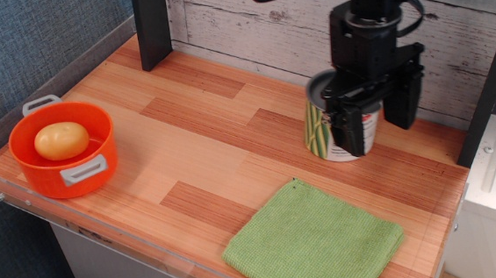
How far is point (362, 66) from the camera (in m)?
0.405
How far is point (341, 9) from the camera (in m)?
0.408
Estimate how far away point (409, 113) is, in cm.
44.8
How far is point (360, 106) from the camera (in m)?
0.421
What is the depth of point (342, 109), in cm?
40.5
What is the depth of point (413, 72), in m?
0.432
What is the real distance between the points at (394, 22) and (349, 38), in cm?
3.8
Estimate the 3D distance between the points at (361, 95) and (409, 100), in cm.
4.7
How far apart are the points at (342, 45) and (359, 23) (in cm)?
3.5
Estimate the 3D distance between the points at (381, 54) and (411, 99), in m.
0.061
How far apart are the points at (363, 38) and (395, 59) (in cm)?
3.6
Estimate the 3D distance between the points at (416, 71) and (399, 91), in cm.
2.2
